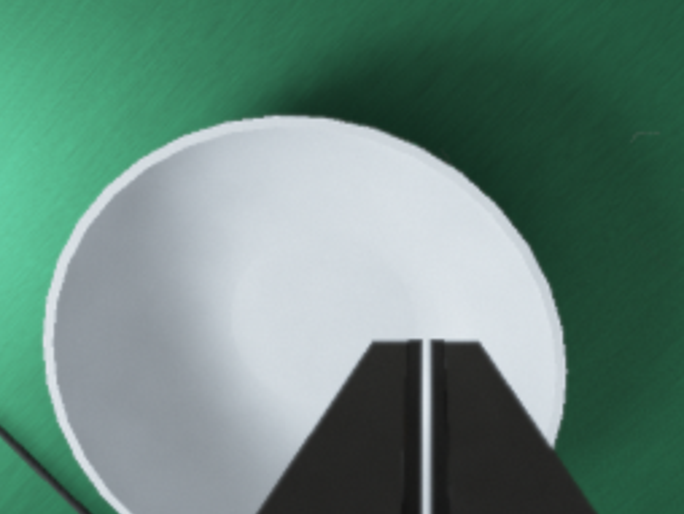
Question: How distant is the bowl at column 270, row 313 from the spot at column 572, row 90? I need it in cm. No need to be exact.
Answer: Approx. 13 centimeters

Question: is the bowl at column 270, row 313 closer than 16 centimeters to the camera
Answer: No

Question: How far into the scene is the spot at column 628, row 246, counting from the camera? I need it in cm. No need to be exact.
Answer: Approx. 35 centimeters

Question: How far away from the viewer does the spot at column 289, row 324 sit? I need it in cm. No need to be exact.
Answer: Approx. 37 centimeters

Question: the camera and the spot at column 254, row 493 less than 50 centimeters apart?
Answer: Yes

